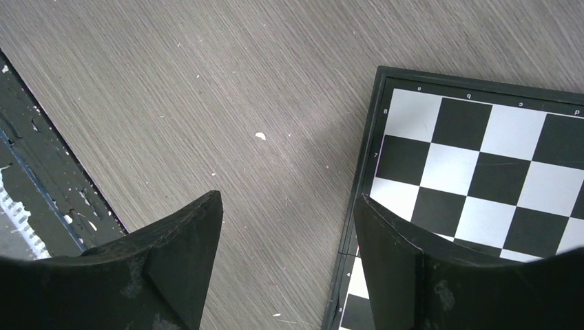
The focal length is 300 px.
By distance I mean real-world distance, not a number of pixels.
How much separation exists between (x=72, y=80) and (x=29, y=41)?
0.064 metres

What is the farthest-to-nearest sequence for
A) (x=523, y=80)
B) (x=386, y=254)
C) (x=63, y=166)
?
(x=63, y=166), (x=523, y=80), (x=386, y=254)

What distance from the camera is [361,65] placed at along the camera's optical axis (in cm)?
25.0

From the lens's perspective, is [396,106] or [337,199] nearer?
[396,106]

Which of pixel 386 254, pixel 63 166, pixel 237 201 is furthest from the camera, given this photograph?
pixel 63 166

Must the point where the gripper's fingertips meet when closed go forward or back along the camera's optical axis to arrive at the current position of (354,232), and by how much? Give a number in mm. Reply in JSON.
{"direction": "forward", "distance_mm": 106}

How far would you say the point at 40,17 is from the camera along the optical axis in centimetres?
30.7

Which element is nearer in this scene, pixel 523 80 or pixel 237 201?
pixel 523 80

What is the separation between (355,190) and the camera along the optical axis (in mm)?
250

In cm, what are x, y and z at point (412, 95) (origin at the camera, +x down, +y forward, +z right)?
(-5.4, 22.7, 9.1)

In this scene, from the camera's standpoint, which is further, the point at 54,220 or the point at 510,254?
the point at 54,220

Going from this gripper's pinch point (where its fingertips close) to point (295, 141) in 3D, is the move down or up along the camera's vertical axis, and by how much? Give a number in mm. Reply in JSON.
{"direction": "up", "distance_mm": 39}

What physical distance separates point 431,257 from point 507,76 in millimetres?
226

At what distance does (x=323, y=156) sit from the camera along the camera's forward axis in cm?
27.0

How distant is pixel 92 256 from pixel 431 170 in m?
0.226

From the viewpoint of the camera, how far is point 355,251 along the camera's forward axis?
0.257 metres

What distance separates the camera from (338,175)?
27.0cm

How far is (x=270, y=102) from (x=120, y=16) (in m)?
0.174

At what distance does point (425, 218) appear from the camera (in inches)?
9.42

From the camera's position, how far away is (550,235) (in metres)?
0.222

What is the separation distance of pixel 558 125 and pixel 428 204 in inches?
4.10

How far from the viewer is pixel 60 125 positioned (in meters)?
0.324

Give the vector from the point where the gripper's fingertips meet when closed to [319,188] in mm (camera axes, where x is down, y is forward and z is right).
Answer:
(4, 126, 27)

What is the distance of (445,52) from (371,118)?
0.079m

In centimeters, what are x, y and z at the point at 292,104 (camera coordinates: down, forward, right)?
(-5.5, 26.8, -0.1)

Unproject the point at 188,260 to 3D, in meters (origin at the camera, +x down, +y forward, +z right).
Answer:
(0.032, 0.102, -0.036)

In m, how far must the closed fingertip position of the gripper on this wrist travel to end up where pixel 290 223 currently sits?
0.143
